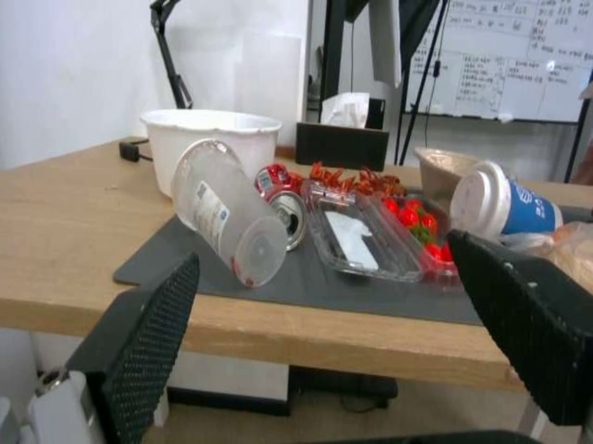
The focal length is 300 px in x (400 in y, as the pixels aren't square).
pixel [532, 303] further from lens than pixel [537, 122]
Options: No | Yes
No
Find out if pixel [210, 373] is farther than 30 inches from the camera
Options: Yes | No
Yes
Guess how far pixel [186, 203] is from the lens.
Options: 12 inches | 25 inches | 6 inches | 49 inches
12 inches
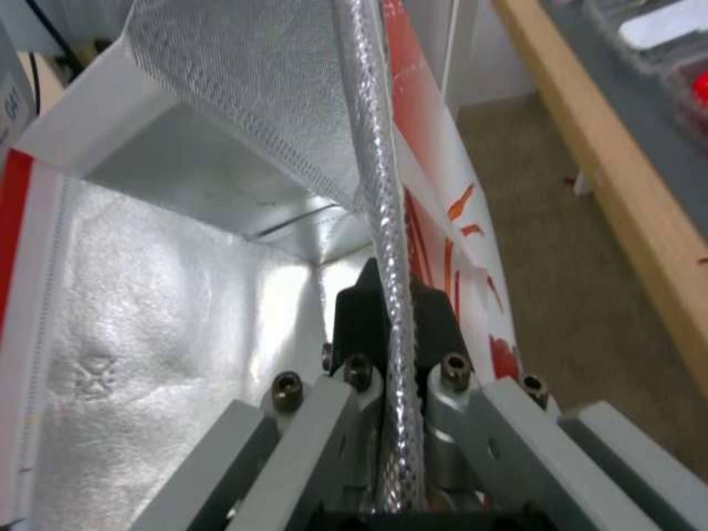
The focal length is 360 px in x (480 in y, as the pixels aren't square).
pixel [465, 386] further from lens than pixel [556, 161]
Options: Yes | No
No
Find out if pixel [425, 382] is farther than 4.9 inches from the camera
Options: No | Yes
No
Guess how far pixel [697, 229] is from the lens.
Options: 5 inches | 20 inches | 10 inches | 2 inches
10 inches
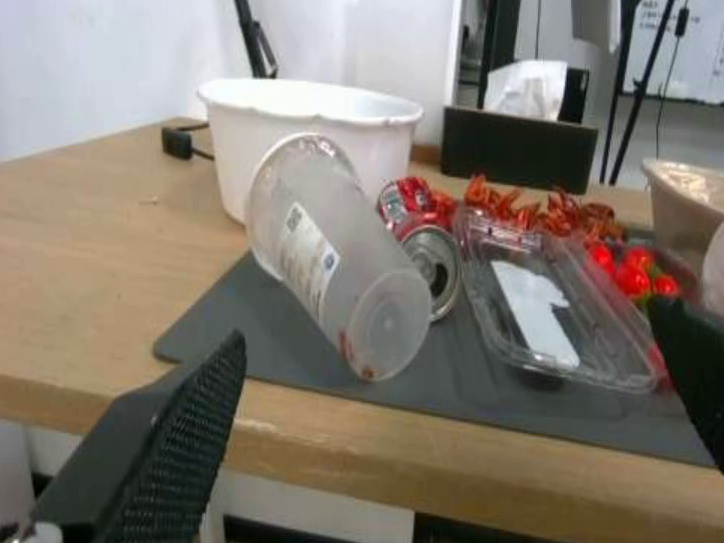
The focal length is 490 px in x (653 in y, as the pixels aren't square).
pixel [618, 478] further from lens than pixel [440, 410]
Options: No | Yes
No
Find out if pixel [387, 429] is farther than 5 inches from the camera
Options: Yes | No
Yes
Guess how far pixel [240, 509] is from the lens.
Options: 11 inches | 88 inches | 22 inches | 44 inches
44 inches
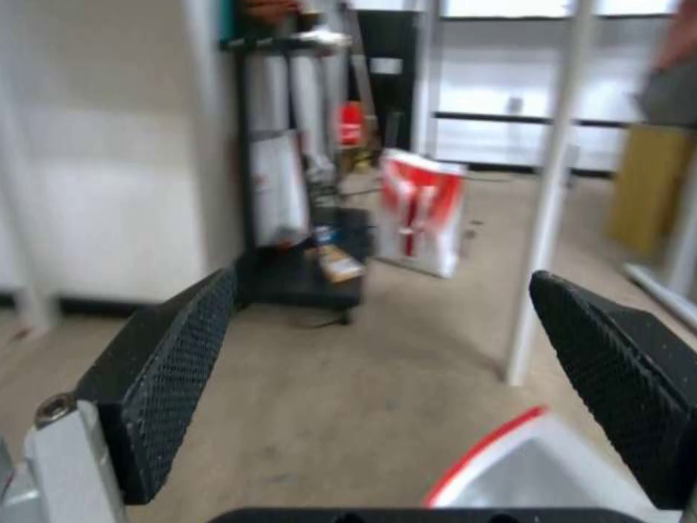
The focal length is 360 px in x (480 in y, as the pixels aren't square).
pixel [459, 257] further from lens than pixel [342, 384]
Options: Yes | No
Yes
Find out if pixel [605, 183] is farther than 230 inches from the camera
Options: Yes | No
No
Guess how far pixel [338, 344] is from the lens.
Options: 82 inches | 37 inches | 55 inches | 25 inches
37 inches
